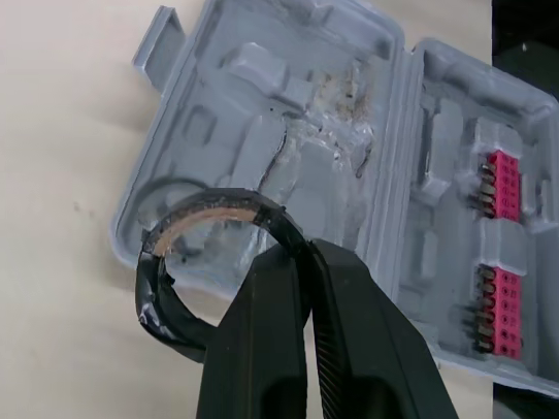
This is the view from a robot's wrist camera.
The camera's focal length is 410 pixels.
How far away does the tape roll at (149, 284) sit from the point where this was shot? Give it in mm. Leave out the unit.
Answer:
81
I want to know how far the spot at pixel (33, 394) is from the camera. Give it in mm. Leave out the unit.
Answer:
165
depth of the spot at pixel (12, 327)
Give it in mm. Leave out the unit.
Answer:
171
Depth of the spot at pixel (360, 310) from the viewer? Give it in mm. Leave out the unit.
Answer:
69
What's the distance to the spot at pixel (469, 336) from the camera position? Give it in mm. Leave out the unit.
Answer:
215
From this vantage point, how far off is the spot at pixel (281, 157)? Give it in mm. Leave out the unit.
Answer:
221
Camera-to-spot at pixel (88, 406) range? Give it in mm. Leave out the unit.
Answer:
169
